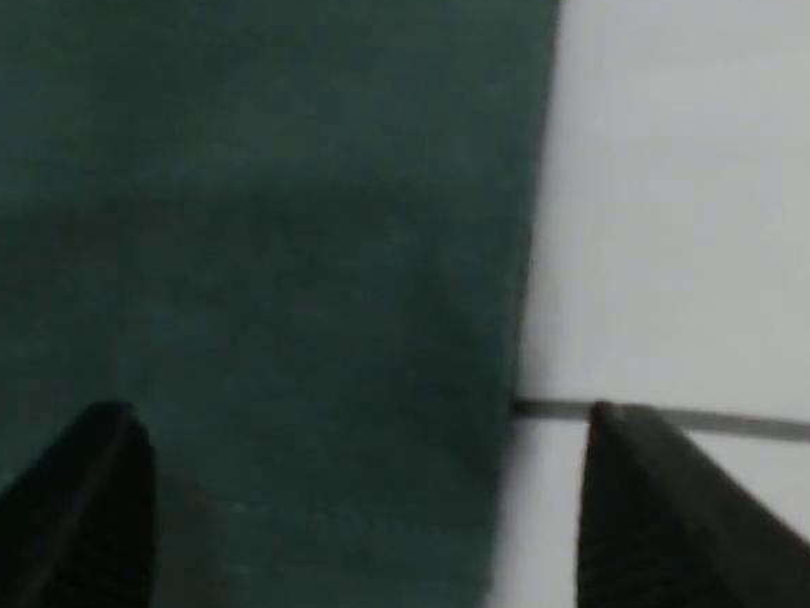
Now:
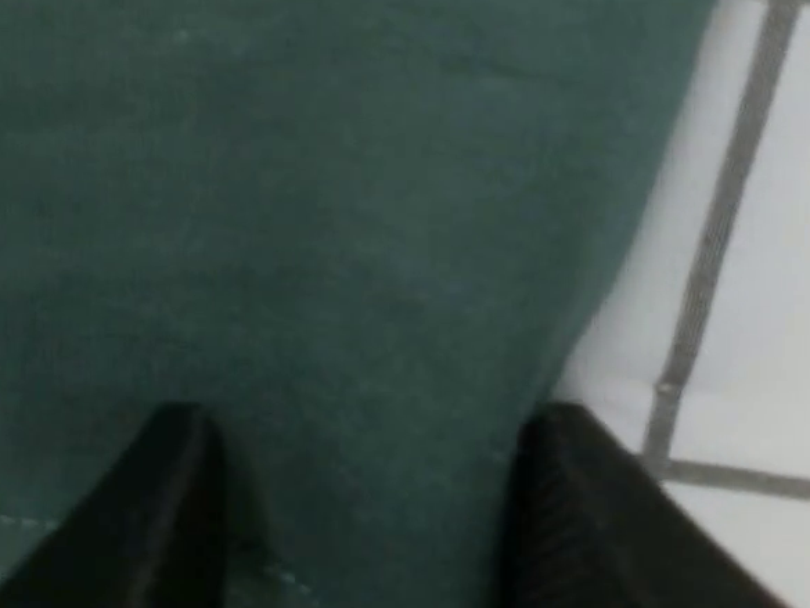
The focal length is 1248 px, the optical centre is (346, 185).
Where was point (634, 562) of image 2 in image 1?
on the gripper
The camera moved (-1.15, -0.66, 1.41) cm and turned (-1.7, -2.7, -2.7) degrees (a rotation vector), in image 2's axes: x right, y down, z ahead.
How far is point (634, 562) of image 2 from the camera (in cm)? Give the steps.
Match in image 1: it moves with the camera, so can't triangulate
Depth ≈ 8.6 cm
